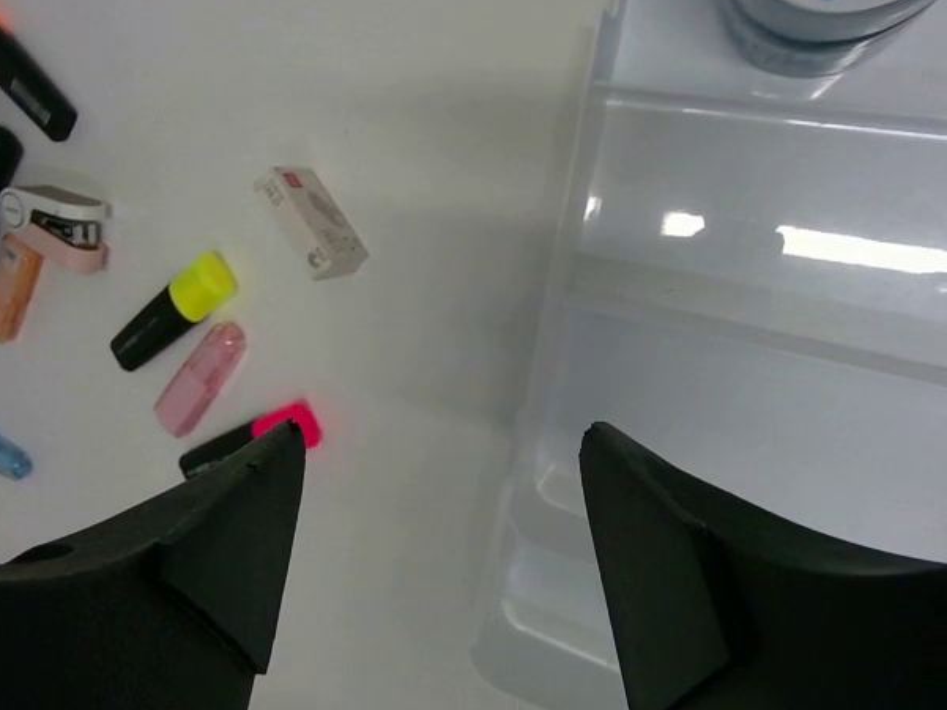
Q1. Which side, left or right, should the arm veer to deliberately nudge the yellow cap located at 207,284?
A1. Left

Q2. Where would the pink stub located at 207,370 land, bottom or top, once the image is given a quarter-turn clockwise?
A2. Top

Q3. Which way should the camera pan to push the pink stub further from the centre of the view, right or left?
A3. Right

